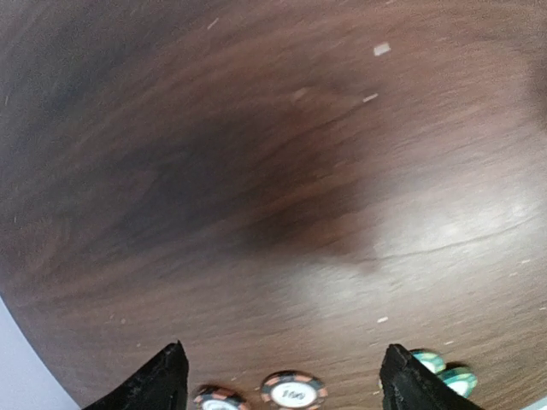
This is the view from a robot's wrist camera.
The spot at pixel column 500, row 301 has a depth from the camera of 4.8 inches.
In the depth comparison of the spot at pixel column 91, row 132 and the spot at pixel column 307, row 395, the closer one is the spot at pixel column 91, row 132.
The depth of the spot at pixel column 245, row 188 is 4.9 inches.
